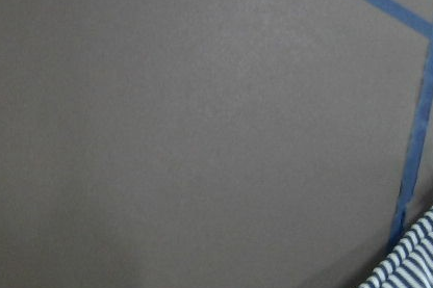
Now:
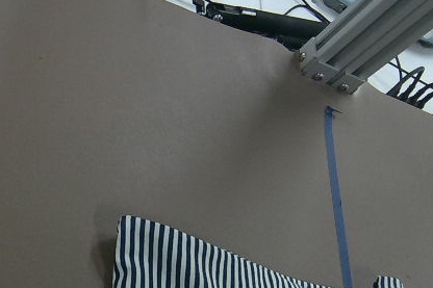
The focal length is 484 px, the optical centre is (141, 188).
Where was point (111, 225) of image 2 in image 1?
out of view
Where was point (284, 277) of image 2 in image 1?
out of view
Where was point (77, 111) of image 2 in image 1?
out of view
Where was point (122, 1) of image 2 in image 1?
out of view
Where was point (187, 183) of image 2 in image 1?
out of view
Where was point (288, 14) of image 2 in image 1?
out of view
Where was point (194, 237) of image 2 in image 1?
out of view
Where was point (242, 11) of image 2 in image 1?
out of view
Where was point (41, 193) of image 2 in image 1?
out of view
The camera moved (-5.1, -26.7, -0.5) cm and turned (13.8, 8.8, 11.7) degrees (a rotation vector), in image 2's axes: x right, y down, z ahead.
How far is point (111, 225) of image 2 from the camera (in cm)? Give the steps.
Same point in image 1: out of view, so can't triangulate
Estimated depth ~ 33.2 cm
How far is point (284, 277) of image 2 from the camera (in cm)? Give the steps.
Same point in image 1: out of view, so can't triangulate
Estimated depth ~ 37.2 cm
